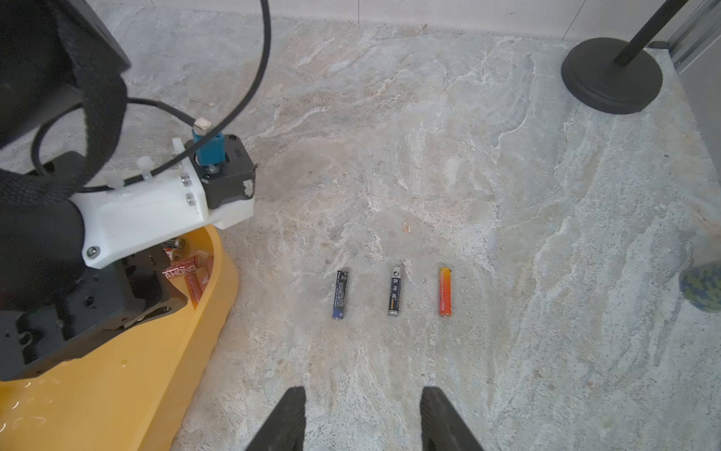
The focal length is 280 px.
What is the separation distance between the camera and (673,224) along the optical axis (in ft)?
0.949

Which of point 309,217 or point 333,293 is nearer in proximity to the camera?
point 333,293

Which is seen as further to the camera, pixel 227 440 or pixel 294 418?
pixel 227 440

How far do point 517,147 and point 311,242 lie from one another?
0.856 ft

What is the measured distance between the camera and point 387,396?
231 mm

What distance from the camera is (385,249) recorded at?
0.937 feet

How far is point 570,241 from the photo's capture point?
284 millimetres

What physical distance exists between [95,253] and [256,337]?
0.138 meters

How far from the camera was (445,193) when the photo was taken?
0.311m

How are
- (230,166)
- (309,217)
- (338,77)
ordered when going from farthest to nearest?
(338,77) → (309,217) → (230,166)

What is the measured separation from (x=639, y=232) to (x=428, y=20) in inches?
14.90

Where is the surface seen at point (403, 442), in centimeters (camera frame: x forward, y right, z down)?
(21.7, 3.5, 16.3)

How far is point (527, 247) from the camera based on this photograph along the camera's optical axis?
282 millimetres

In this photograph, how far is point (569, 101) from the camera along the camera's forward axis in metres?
0.361

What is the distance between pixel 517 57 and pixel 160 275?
0.480 m

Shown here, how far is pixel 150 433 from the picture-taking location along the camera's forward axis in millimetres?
179

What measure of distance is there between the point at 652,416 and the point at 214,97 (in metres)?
0.551

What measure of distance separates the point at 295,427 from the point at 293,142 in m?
0.314

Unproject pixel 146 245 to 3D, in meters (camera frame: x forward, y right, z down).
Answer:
(0.165, -0.126, 0.011)

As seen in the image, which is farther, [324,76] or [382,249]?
[324,76]

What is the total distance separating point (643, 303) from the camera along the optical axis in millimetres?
257

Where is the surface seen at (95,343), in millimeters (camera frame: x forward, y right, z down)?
(155, -149, 62)

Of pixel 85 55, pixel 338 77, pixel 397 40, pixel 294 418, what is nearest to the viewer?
pixel 294 418
